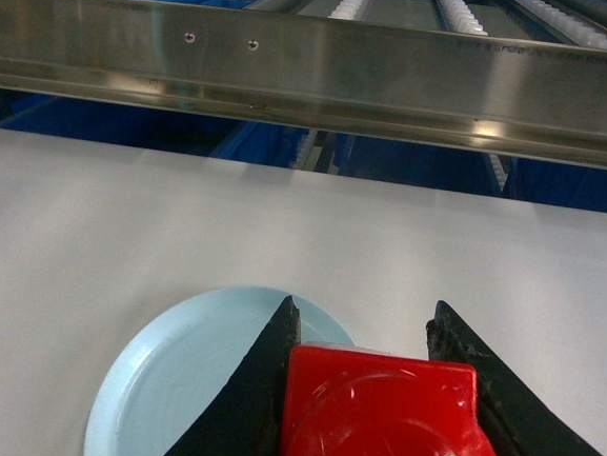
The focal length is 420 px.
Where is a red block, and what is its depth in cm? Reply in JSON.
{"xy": [381, 408], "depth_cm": 6.4}
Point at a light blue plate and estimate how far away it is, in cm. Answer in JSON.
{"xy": [159, 375], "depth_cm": 29.9}
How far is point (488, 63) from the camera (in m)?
0.336
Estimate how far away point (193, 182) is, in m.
0.458
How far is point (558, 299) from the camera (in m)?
0.372
